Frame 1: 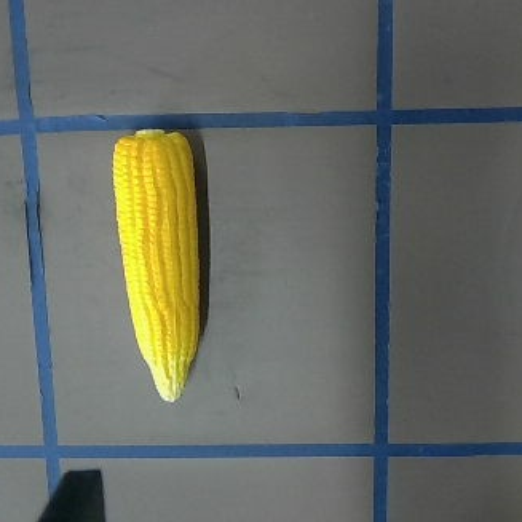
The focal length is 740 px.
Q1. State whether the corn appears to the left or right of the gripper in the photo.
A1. left

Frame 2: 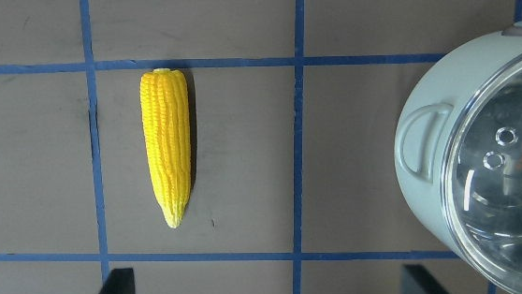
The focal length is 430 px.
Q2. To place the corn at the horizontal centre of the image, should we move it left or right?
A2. right

